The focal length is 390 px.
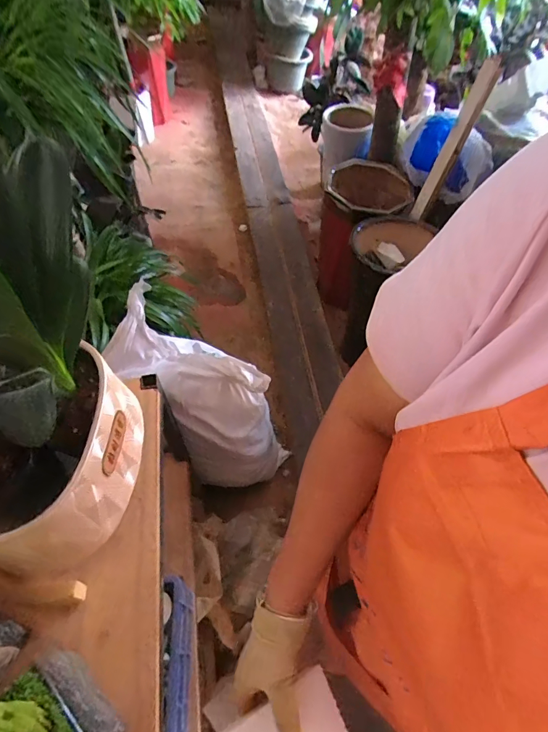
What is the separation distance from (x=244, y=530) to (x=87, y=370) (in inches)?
31.17

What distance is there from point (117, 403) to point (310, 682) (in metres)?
0.424

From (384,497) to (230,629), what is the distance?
1063 mm

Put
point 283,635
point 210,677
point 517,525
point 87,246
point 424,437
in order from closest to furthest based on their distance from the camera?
point 517,525, point 424,437, point 283,635, point 210,677, point 87,246

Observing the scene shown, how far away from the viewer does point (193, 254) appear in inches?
83.01

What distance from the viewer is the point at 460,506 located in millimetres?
215

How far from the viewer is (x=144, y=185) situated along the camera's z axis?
253.8 centimetres

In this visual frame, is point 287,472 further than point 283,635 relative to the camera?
Yes

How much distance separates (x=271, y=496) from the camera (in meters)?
1.458

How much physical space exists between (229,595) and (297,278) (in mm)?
1503

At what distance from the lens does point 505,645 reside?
0.178 meters

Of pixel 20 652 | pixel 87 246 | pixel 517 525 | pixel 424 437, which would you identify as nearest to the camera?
pixel 517 525

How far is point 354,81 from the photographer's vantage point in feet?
7.490

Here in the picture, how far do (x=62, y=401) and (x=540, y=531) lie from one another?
527mm

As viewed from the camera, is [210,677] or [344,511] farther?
[210,677]

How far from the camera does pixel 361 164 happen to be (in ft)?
5.343

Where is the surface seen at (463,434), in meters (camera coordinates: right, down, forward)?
(0.107, 0.039, 0.212)

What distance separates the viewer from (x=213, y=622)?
107.5 centimetres

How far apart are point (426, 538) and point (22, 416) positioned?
362 mm

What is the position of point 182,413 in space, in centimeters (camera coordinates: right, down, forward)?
(-21.2, 11.5, 91.8)

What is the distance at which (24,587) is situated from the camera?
0.536 metres

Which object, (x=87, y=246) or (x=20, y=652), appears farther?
(x=87, y=246)

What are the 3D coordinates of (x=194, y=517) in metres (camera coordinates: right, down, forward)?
(-0.252, 0.487, 1.227)
